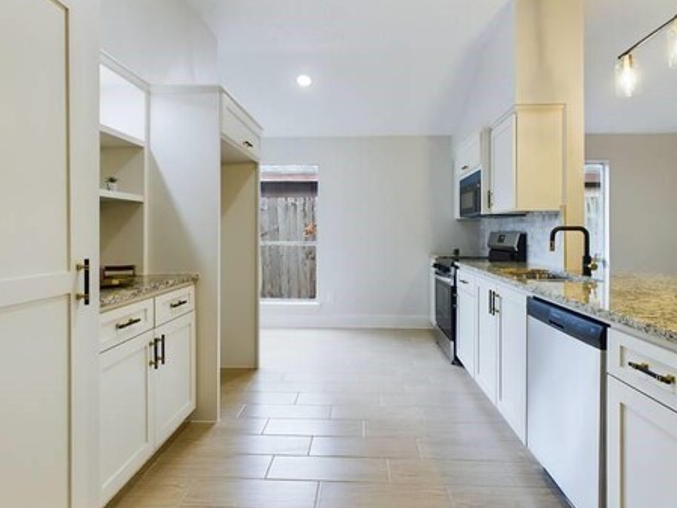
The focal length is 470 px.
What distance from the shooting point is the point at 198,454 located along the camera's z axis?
7.98ft

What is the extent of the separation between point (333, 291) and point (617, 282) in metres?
3.95

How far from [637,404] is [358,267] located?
15.2 ft

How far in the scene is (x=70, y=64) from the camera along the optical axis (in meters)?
1.42

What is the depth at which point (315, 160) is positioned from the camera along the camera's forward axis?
232 inches

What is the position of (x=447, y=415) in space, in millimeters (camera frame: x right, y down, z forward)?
(694, 1030, 2953)

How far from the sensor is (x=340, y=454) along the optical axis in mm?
2407

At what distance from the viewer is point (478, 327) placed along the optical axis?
3230 mm

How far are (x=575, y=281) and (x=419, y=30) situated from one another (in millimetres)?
2461

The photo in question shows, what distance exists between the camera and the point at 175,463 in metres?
2.34

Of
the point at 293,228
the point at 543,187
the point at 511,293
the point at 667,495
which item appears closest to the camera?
the point at 667,495

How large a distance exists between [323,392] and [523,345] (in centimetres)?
159

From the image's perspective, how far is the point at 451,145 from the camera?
5784 mm

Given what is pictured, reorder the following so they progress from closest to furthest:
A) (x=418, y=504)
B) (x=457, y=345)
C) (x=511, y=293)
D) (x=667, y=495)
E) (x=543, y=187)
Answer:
(x=667, y=495)
(x=418, y=504)
(x=511, y=293)
(x=543, y=187)
(x=457, y=345)

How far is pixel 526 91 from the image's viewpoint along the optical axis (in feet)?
10.5

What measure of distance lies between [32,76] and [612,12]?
381 cm

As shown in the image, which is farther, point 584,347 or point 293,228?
point 293,228

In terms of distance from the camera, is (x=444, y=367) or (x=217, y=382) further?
(x=444, y=367)

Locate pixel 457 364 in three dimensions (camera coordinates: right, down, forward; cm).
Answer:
(106, 98, 413)

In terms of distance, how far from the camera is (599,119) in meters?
5.37

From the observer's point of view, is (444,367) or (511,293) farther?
(444,367)

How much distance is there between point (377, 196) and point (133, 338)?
13.8 ft

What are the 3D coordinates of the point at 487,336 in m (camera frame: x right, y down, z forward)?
(0.96, 0.54, 2.98)
